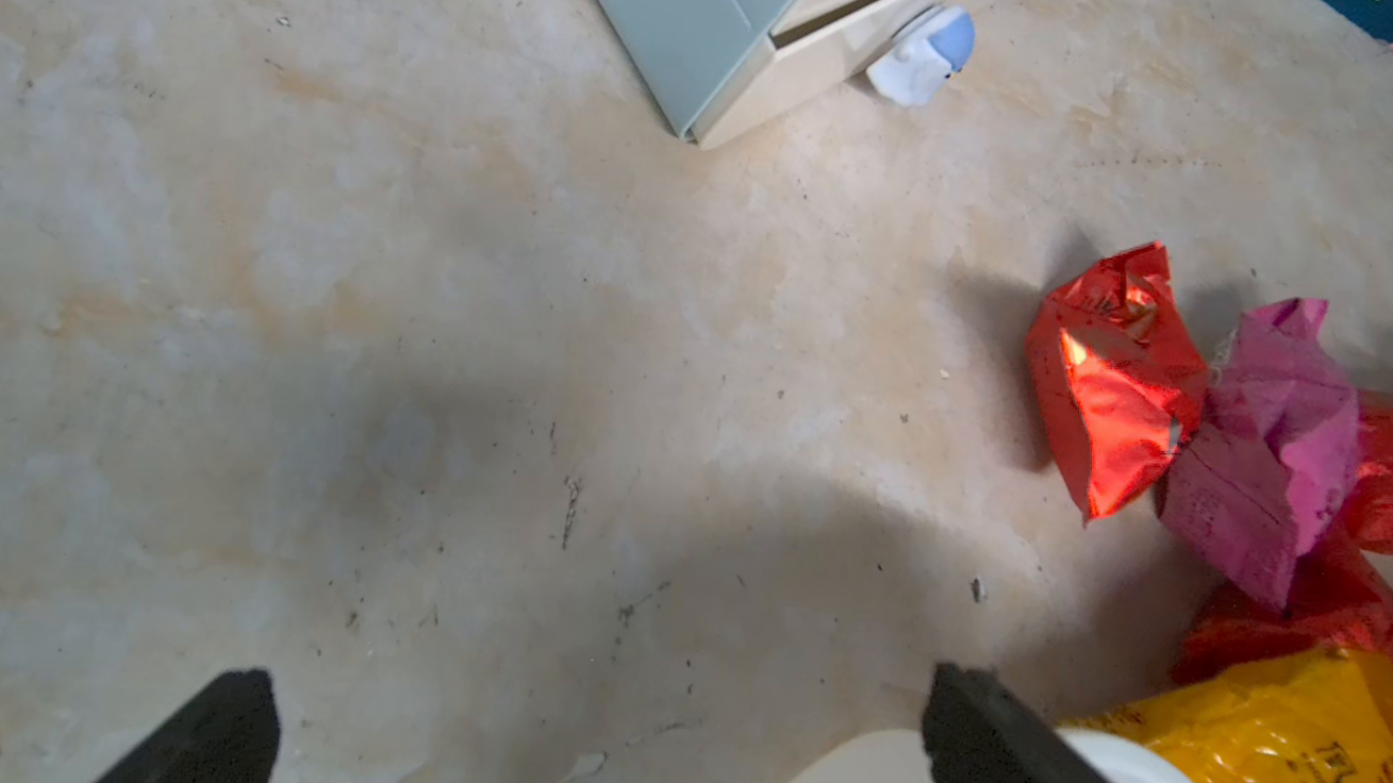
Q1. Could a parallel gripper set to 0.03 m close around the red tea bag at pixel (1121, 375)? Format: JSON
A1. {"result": false}

